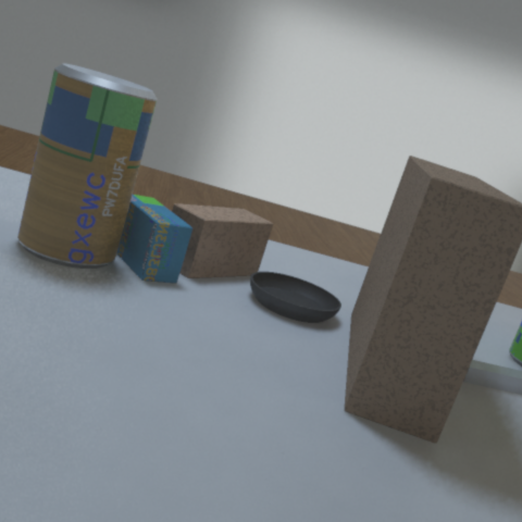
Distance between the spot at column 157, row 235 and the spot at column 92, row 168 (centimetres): 6.2
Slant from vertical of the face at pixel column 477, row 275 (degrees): 0
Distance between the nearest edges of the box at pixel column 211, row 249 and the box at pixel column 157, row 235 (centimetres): 0.5
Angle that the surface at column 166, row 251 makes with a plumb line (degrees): 0
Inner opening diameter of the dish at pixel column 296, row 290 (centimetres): 6.8
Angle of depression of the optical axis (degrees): 15
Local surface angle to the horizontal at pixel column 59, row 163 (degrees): 90
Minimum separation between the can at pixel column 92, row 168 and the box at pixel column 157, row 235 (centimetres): 0.6
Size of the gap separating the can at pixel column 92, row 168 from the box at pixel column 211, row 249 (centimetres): 3.9
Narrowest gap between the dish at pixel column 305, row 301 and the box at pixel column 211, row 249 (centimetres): 2.1
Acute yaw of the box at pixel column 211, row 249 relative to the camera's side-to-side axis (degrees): 49
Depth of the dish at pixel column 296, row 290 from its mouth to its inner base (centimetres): 1.0
